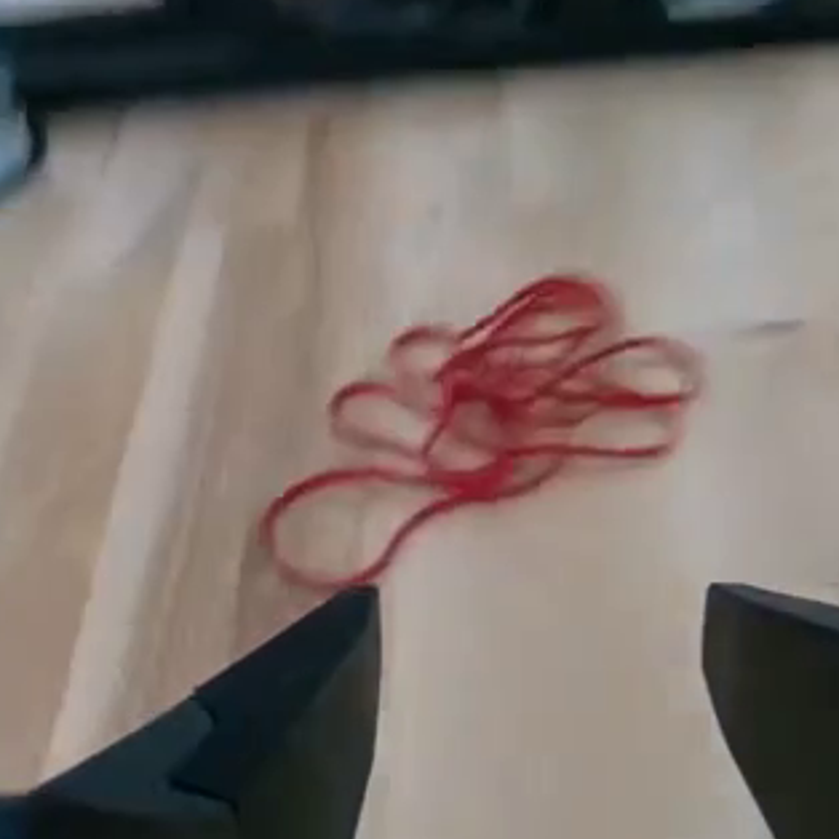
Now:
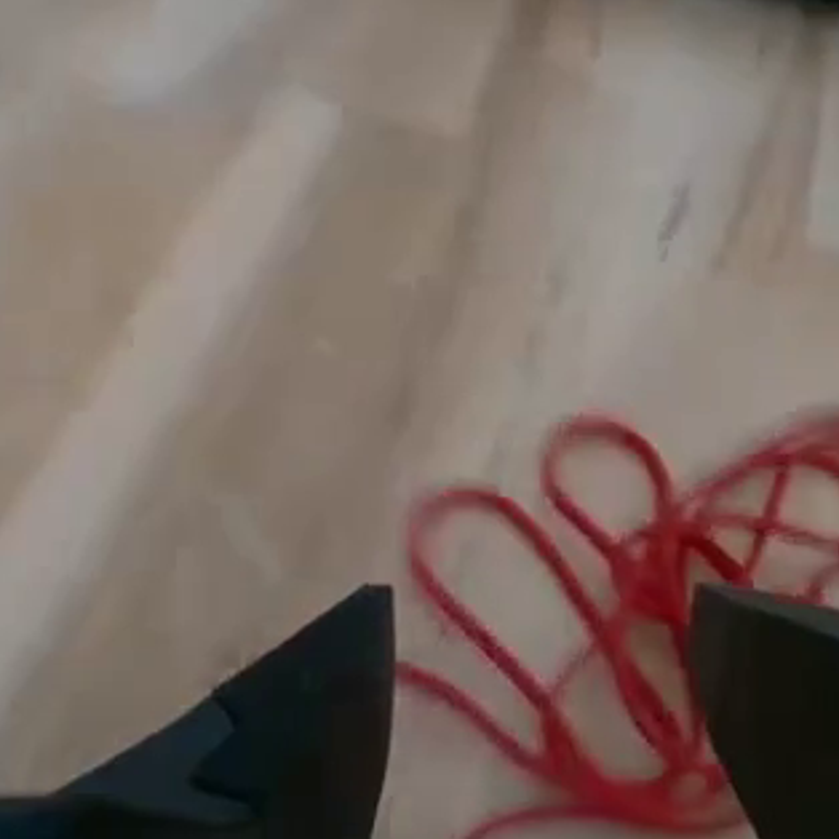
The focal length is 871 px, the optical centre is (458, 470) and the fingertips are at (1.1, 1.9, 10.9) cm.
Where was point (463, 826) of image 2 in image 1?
[398, 523]
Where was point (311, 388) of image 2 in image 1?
[253, 377]
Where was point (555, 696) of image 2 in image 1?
[426, 453]
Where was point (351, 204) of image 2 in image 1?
[246, 278]
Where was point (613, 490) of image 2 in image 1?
[430, 356]
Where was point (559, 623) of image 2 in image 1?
[418, 424]
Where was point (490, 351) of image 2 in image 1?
[345, 323]
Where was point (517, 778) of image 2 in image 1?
[418, 494]
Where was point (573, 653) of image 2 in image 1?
[429, 432]
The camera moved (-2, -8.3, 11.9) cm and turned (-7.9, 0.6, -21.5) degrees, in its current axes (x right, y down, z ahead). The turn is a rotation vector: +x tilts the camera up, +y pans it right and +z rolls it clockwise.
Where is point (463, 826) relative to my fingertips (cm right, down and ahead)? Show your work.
In image 1: (398, 523)
Lens distortion: small
Corrected for the turn = (398, 523) rotated by (7.9, -0.6, 21.5) degrees = (396, 378)
Parallax in y = 378 − 826 = -448 px
Pixels from centre = 378 − 470 = -92 px
Depth = (focal length × move down − pixels from centre × move ahead) ÷ parallax = (871 × (-8.3) − (-92) × 11.9) ÷ (-448) = (-7229.3 − (-1094.8)) ÷ (-448) = -6134.5 ÷ (-448) = 13.7 cm
Right of the camera = (x − centre x) × depth ÷ focal length = (463 − 458) × 13.7 ÷ 871 = 0.1 cm
Down from the camera = (y − centre y) × depth ÷ focal length = (826 − 470) × 13.7 ÷ 871 = 5.6 cm
Offset = (right, down, depth) − fingertips = (0.1, 5.6, 13.7) − (1.1, 1.9, 10.9) = (-1.0, 3.7, 2.8) cm
If I closed now, would that point be between the fingertips? no
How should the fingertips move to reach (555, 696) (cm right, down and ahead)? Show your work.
In image 1: (426, 453)
Lens distortion: small
Corrected for the turn = (426, 453) rotated by (7.9, -0.6, 21.5) degrees = (448, 322)
Parallax in y = 322 − 696 = -374 px
Pixels from centre = 322 − 470 = -148 px
Depth = (focal length × move down − pixels from centre × move ahead) ÷ parallax = (871 × (-8.3) − (-148) × 11.9) ÷ (-374) = (-7229.3 − (-1761.2)) ÷ (-374) = -5468.1 ÷ (-374) = 14.6 cm
Right of the camera = (x − centre x) × depth ÷ focal length = (555 − 458) × 14.6 ÷ 871 = 1.6 cm
Down from the camera = (y − centre y) × depth ÷ focal length = (696 − 470) × 14.6 ÷ 871 = 3.8 cm
Offset = (right, down, depth) − fingertips = (1.6, 3.8, 14.6) − (1.1, 1.9, 10.9) = (0.5, 1.9, 3.7) cm
If I closed now, would that point be between the fingertips? no
